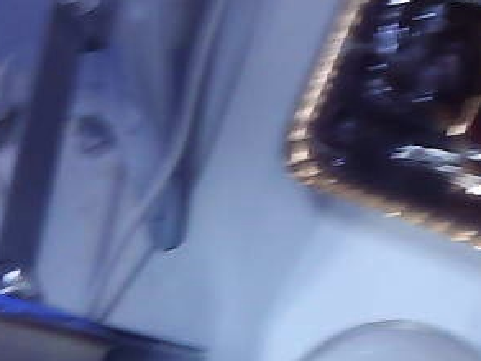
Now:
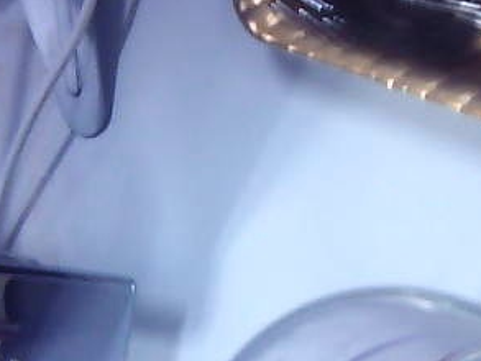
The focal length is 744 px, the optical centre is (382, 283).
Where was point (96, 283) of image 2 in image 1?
[176, 349]
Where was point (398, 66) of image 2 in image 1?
[401, 203]
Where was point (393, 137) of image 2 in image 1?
[396, 251]
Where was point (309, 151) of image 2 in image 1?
[335, 261]
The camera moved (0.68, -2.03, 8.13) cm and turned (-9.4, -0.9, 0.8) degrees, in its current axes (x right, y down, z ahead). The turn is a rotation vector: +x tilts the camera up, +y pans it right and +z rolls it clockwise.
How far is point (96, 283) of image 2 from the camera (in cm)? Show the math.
In image 1: (176, 349)
Lens distortion: small
Without the rotation = (176, 349) rotated by (9.4, 0.9, -0.8) degrees = (189, 229)
Parallax in x = 189 - 96 = 93 px
Pixels from centre = 189 - 382 = -193 px
Depth = (focal length × move right - pixels from centre × move ahead) / parallax = (744 × 0.68 - (-193) × 8.13) / 93 = (505.92 - (-1569.09)) / 93 = 2075.01 / 93 = 22.3 cm
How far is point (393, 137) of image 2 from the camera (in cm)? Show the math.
In image 1: (396, 251)
Lens distortion: small
Without the rotation = (396, 251) rotated by (9.4, 0.9, -0.8) degrees = (407, 126)
Parallax in x = 407 - 393 = 14 px
Pixels from centre = 407 - 382 = 25 px
Depth = (focal length × move right - pixels from centre × move ahead) / parallax = (744 × 0.68 - 25 × 8.13) / 14 = (505.92 - 203.25) / 14 = 302.67 / 14 = 21.6 cm
